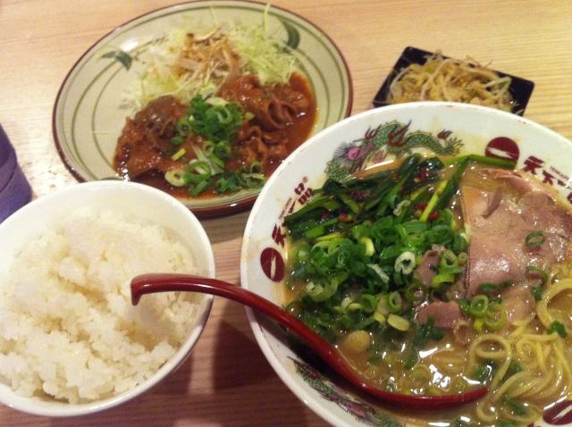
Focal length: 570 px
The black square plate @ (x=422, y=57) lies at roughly 15.8 inches from the camera.
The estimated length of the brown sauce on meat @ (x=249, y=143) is 5.9 inches.
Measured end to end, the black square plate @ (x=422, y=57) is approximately 3.7 inches.
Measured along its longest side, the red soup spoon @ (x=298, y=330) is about 6.3 inches.
